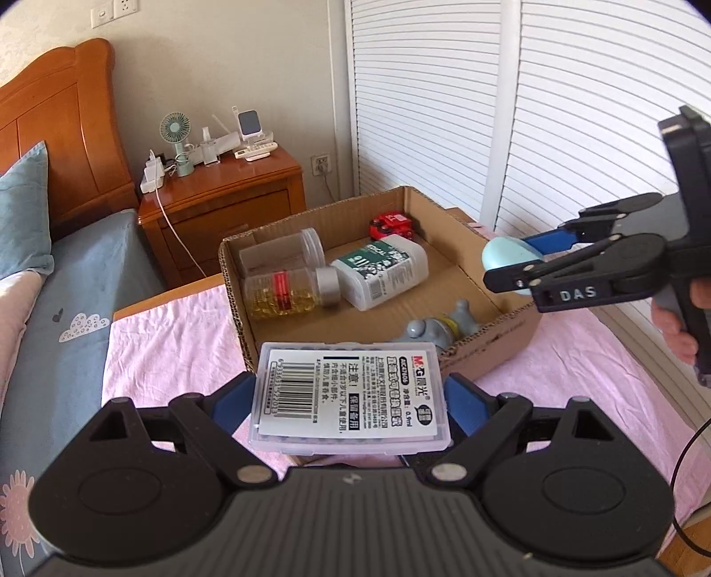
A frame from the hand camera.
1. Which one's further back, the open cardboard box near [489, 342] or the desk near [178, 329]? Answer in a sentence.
Comparing how far the open cardboard box near [489, 342] and the desk near [178, 329] are from the camera, the farther is the desk.
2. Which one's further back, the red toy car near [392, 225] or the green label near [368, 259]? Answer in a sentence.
Comparing how far the red toy car near [392, 225] and the green label near [368, 259] are from the camera, the farther is the red toy car.
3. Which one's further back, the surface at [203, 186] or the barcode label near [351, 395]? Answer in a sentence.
Comparing how far the surface at [203, 186] and the barcode label near [351, 395] are from the camera, the farther is the surface at [203, 186].
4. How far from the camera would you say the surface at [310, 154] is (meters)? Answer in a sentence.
The distance from the camera to the surface at [310, 154] is 1.266 m.
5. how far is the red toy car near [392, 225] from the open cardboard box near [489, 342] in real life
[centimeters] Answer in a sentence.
Between the open cardboard box near [489, 342] and the red toy car near [392, 225], the distance is 21.5 cm.
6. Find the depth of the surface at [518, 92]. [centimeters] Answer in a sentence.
The surface at [518, 92] appears at a camera distance of 47.8 cm.
